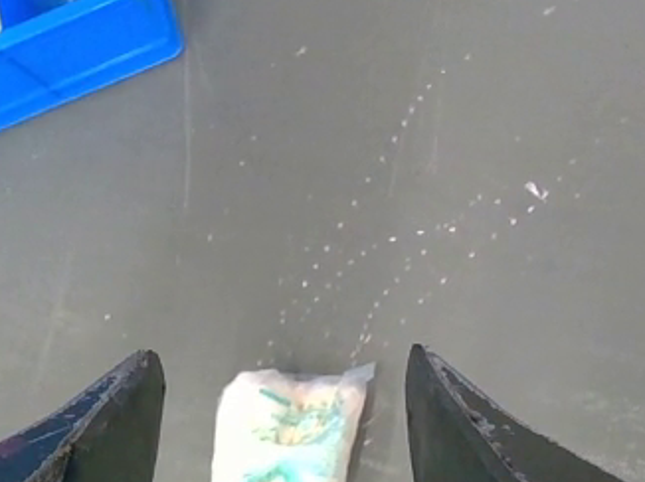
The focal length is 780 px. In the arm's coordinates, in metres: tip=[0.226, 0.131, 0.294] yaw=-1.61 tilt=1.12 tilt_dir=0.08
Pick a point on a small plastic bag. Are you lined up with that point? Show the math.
Small plastic bag: pixel (287, 427)
Where the gripper would land if it went straight down: (405, 418)
Gap right in the image ~ -0.059 m
Gap up in the image ~ -0.005 m
Image right, in the arm's axes = (cos(yaw), sin(yaw)) = (cos(-1.61), sin(-1.61)) = (-0.039, -0.999)
Image up, in the arm's axes = (-sin(yaw), cos(yaw)) = (0.999, -0.039)
Move = gap right * image right + gap up * image up = -0.059 * (-0.039, -0.999) + (-0.005) * (0.999, -0.039) = (-0.003, 0.059) m
New position = tip + move = (0.226, 0.131) + (-0.003, 0.059) = (0.223, 0.190) m
Length of the move = sqrt((-0.003)**2 + 0.059**2) = 0.059 m
Lined up (within 0.02 m)? 0.059 >= 0.02, so no
